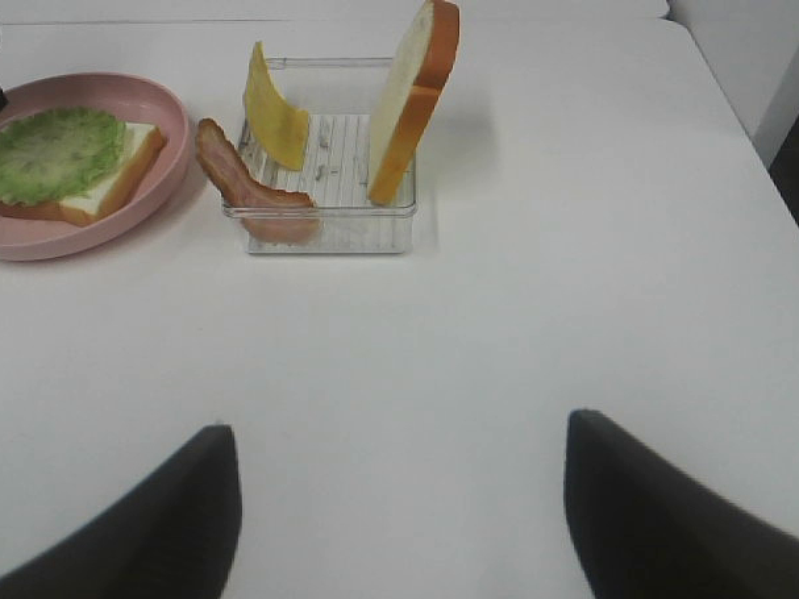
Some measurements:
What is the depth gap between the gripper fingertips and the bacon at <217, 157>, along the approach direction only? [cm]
33.5 centimeters
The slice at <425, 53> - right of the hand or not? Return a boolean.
True
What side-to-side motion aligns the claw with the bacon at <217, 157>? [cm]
Left: 10.7 centimeters
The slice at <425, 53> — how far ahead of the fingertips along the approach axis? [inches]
12.9 inches
